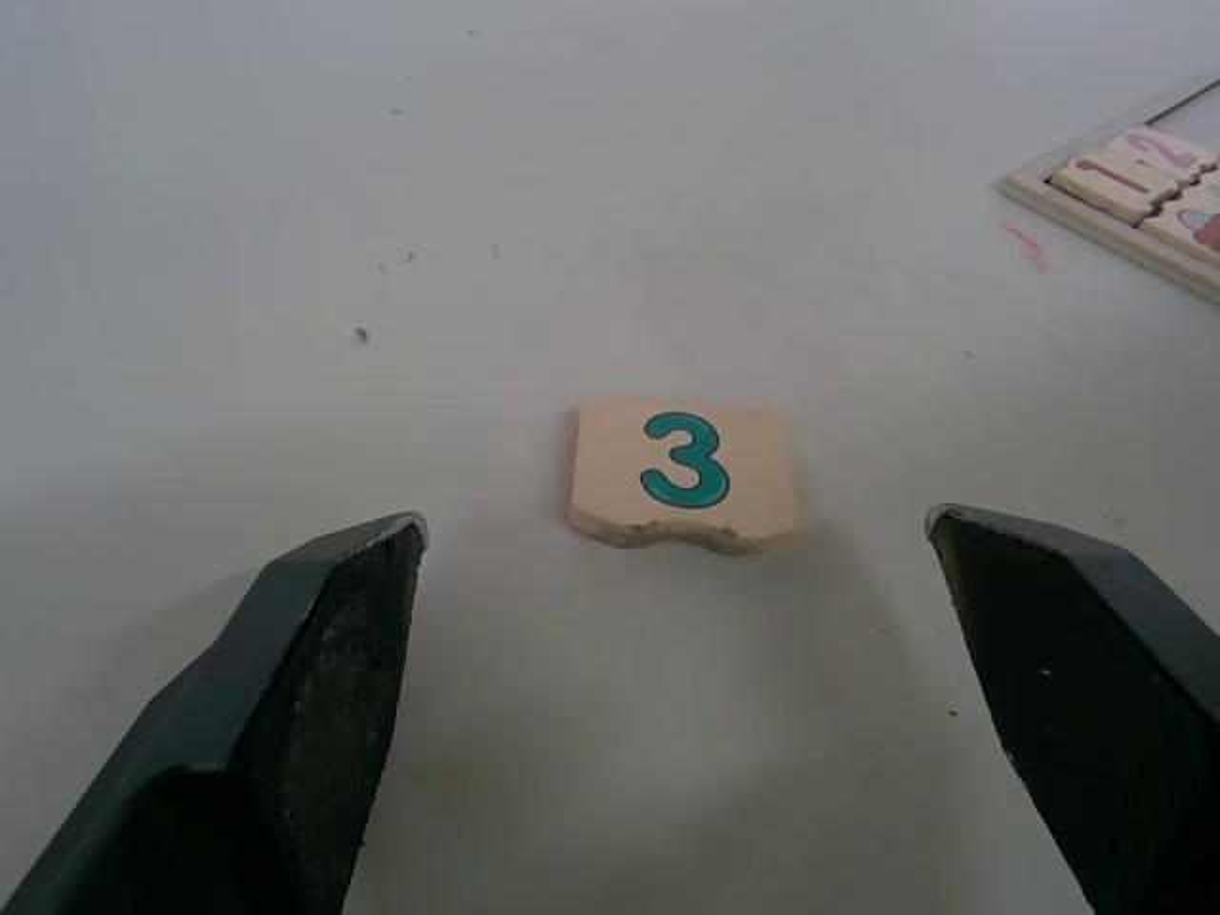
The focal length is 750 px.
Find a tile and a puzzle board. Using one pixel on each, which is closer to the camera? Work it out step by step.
Tile: pixel (668, 471), depth ≈ 12.1 cm
Puzzle board: pixel (1102, 185), depth ≈ 21.5 cm
Comparison: 12.1 < 21.5
Closer: tile
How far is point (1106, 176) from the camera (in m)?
0.221
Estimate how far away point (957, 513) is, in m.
0.093
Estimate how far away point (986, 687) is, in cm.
8.7
